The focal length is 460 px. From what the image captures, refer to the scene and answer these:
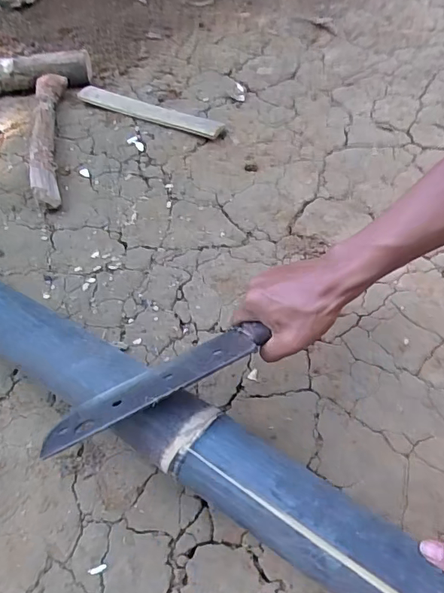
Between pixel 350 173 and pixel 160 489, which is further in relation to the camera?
pixel 350 173

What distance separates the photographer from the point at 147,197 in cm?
76.7

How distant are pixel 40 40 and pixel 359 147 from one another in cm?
84.5

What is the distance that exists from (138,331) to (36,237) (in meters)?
0.26

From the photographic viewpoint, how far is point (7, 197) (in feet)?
2.57

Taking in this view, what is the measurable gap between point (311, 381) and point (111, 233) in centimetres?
38.5

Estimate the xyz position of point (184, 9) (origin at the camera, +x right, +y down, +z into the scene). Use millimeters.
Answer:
(-93, -713, 1186)

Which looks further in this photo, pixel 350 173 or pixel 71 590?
pixel 350 173

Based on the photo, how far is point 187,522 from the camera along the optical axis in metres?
0.45

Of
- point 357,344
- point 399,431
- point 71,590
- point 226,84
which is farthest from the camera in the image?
point 226,84

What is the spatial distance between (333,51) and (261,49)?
156 millimetres

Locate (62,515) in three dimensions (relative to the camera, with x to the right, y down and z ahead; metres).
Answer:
(-0.167, 0.229, 0.463)

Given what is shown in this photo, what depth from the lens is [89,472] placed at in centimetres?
49.1

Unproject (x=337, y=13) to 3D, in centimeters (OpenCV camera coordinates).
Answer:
(26.6, -65.0, 109.9)

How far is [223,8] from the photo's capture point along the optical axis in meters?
1.19

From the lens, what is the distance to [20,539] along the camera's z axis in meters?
0.45

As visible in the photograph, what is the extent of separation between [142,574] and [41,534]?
0.380 feet

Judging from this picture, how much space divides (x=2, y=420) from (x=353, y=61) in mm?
911

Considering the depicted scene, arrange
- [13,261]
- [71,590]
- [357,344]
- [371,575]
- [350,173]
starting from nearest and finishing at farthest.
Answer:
[371,575] → [71,590] → [357,344] → [13,261] → [350,173]

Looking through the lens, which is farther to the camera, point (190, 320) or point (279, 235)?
point (279, 235)

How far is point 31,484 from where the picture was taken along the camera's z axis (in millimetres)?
487

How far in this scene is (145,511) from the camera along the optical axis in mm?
460

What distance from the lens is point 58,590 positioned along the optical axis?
1.374 feet
